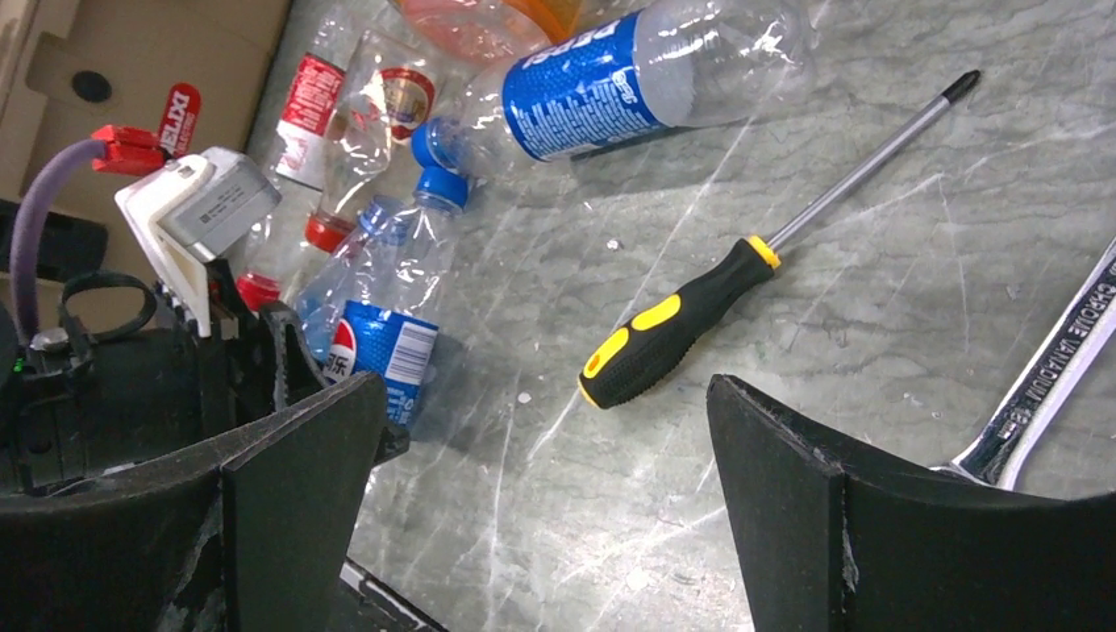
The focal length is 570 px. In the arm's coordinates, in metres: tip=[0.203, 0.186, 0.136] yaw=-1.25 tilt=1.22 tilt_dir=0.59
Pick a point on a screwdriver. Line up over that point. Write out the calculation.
Screwdriver: pixel (645, 348)
Where the gripper would land: (723, 417)
Gap right in the image ≈ -0.022 m
Gap up in the image ≈ 0.028 m
Image right, in the arm's axes = (cos(yaw), sin(yaw)) = (cos(-1.25), sin(-1.25)) = (0.315, -0.949)
Image up, in the arm's axes = (-sin(yaw), cos(yaw)) = (0.949, 0.315)
Move = gap right × image right + gap up × image up = -0.022 × (0.315, -0.949) + 0.028 × (0.949, 0.315) = (0.020, 0.030) m
New position = tip + move = (0.203, 0.186) + (0.020, 0.030) = (0.223, 0.216) m
Distance to move = √(0.020² + 0.030²) = 0.036 m
Lined up before moving (within 0.02 m)? 0.036 ≥ 0.02, so no
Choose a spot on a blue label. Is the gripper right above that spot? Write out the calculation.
Blue label: pixel (575, 108)
Where the gripper would land: (723, 417)
Gap right in the image ≈ -0.040 m
Gap up in the image ≈ 0.139 m
Image right, in the arm's axes = (cos(yaw), sin(yaw)) = (cos(-1.25), sin(-1.25)) = (0.315, -0.949)
Image up, in the arm's axes = (-sin(yaw), cos(yaw)) = (0.949, 0.315)
Move = gap right × image right + gap up × image up = -0.040 × (0.315, -0.949) + 0.139 × (0.949, 0.315) = (0.119, 0.082) m
New position = tip + move = (0.203, 0.186) + (0.119, 0.082) = (0.322, 0.268) m
Distance to move = √(0.119² + 0.082²) = 0.145 m
Lined up (within 0.02 m)? 0.145 ≥ 0.02, so no
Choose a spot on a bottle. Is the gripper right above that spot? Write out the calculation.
Bottle: pixel (691, 62)
Where the gripper would land: (723, 417)
Gap right in the image ≈ 0.014 m (measured in the arm's xy plane; from this camera angle, the point appears left of the landing spot)
Gap up in the image ≈ 0.142 m
Image right, in the arm's axes = (cos(yaw), sin(yaw)) = (cos(-1.25), sin(-1.25)) = (0.315, -0.949)
Image up, in the arm's axes = (-sin(yaw), cos(yaw)) = (0.949, 0.315)
Move = gap right × image right + gap up × image up = 0.014 × (0.315, -0.949) + 0.142 × (0.949, 0.315) = (0.139, 0.031) m
New position = tip + move = (0.203, 0.186) + (0.139, 0.031) = (0.342, 0.217) m
Distance to move = √(0.139² + 0.031²) = 0.142 m
Lined up (within 0.02 m)? 0.142 ≥ 0.02, so no
